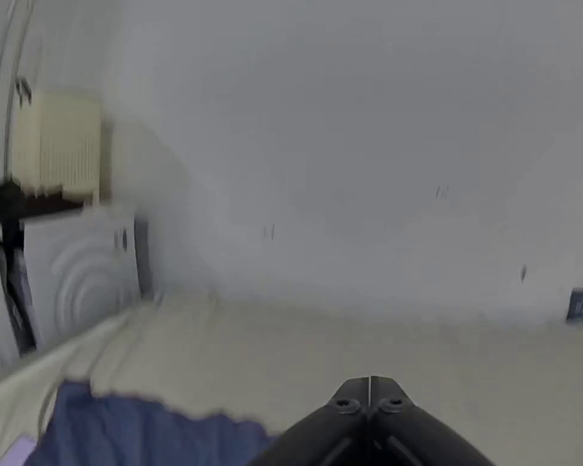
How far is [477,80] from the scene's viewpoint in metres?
1.001

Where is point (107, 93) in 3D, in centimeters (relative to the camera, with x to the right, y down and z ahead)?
(-93.9, -66.4, 147.5)

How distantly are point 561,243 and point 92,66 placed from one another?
2.306 meters

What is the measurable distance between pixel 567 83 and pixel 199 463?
1.548 meters

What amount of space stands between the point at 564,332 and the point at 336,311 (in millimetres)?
800

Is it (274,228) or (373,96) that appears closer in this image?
(373,96)

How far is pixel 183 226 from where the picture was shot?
1442 millimetres

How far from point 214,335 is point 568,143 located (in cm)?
135.9

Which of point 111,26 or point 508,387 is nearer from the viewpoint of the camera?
point 508,387

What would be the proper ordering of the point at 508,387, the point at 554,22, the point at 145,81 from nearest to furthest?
1. the point at 508,387
2. the point at 554,22
3. the point at 145,81

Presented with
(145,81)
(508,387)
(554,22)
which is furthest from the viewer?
(145,81)

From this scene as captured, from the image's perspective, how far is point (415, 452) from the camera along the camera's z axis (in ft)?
0.215

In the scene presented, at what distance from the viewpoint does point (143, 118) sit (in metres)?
1.423

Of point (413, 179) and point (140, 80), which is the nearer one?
point (413, 179)

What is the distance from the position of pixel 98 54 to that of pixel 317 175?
4.408ft

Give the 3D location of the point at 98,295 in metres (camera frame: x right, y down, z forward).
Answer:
(-0.789, 0.244, 1.251)

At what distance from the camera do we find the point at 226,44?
1.257 metres

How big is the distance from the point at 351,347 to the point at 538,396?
0.501 meters

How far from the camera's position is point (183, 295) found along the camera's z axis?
1201mm

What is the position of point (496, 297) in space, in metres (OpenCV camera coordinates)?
(0.758, 0.250, 1.102)

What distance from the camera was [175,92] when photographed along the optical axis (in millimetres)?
1357

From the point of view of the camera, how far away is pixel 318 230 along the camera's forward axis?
1.262 m

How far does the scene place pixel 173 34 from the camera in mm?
1323
